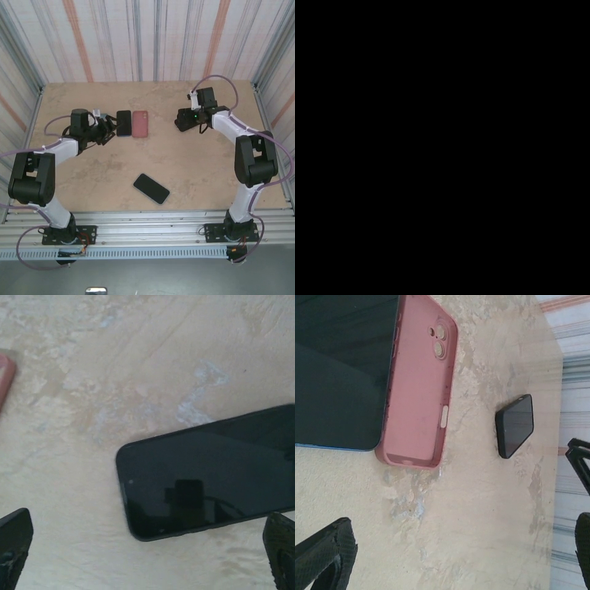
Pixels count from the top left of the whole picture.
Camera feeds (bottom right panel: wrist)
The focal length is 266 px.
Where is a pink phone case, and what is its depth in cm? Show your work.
Pixel: (418, 376)
Opposite edges: (407, 466), (433, 299)
Apparent size = sqrt((433 - 407)^2 + (466 - 299)^2) = 169 px
True size ≈ 15.4 cm
Distance = focal length * true size / apparent size = 266 * 15.4 / 169 = 24.2 cm
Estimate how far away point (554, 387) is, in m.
0.675
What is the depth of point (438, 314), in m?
0.258
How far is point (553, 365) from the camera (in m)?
0.669
